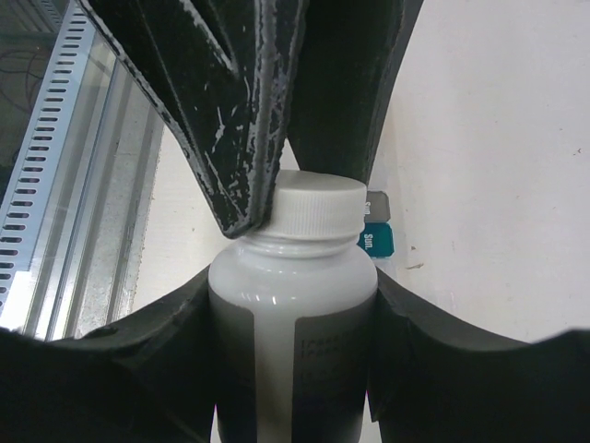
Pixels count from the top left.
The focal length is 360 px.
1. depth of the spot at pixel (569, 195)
Roughly 34 cm.
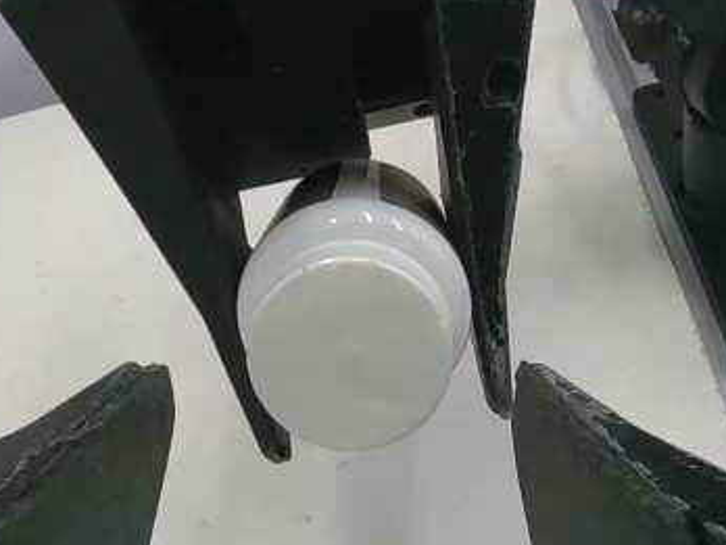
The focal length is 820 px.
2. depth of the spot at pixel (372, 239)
Roughly 15 cm.
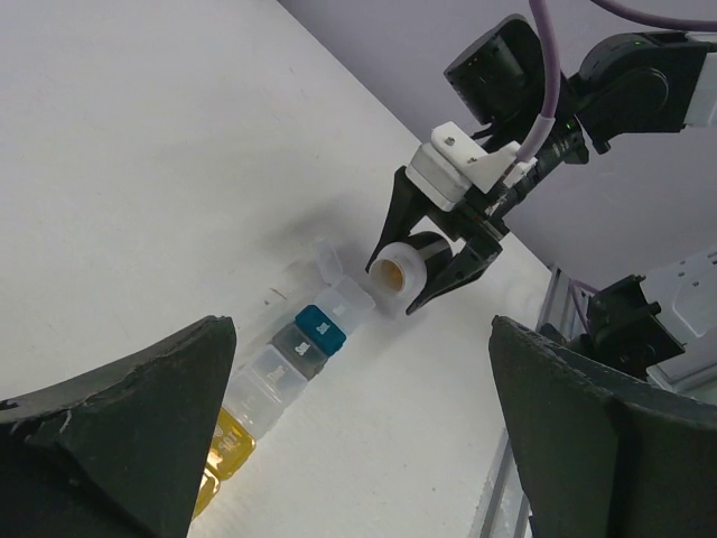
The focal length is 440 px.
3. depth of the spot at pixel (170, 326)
Roughly 29 cm.
